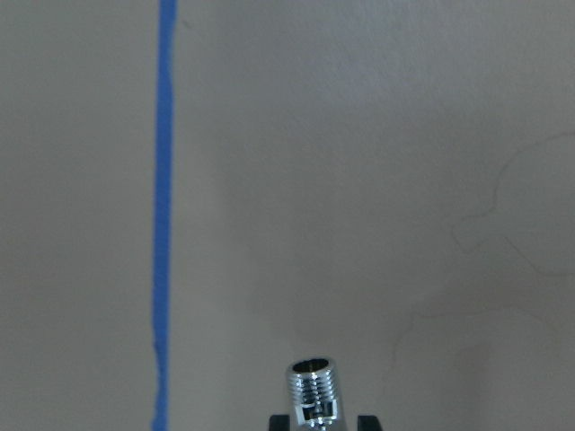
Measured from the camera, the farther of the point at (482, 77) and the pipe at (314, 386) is the point at (482, 77).
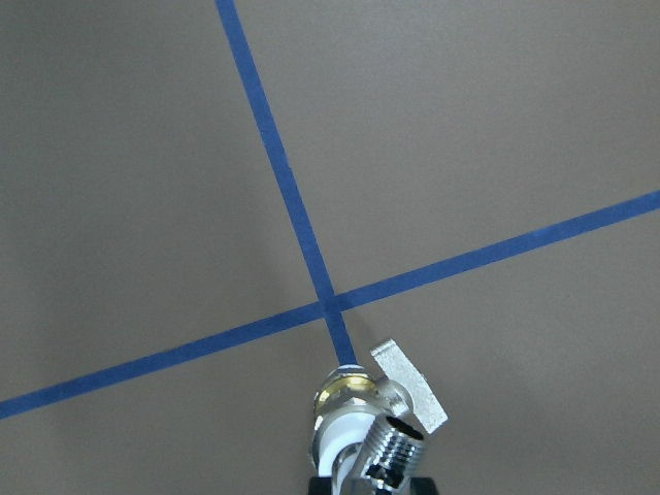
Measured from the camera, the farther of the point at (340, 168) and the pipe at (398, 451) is the point at (340, 168).
